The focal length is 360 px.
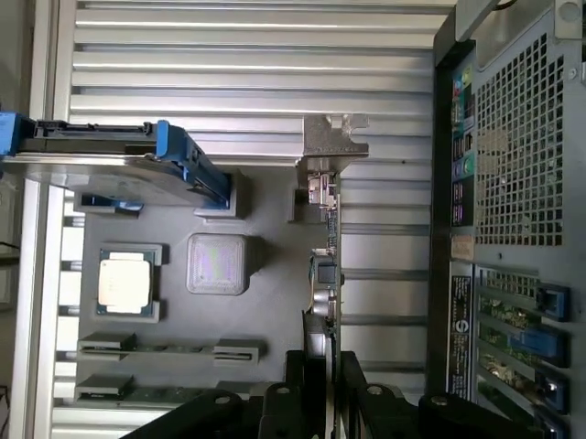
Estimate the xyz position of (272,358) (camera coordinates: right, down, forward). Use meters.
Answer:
(-0.017, 0.115, 0.307)

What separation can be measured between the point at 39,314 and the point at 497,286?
393 mm

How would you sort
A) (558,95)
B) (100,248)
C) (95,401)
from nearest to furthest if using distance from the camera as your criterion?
(558,95) → (95,401) → (100,248)

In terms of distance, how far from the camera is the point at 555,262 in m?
0.172

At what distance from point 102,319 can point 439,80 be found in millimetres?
347

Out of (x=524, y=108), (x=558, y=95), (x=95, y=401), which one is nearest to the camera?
(x=558, y=95)

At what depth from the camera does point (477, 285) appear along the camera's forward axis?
0.953 feet

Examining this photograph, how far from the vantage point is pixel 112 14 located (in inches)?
13.07

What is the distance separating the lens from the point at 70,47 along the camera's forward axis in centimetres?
33.0

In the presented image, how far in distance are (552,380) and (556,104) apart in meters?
0.133

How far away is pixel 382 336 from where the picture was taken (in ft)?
1.024

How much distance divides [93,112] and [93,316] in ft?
0.600

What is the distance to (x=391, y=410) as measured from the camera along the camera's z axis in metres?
0.088

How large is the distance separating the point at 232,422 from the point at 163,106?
0.303 meters

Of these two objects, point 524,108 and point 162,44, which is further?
point 162,44

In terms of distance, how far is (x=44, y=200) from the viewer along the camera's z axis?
1.069 ft

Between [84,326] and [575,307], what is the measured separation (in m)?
0.345

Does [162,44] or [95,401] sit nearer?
[95,401]

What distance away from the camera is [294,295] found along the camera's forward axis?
0.311 m

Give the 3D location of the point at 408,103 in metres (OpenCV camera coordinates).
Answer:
(0.105, -0.108, 0.322)

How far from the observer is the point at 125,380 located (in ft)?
0.981

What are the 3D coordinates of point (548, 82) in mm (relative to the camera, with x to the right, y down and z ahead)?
(131, -72, 182)
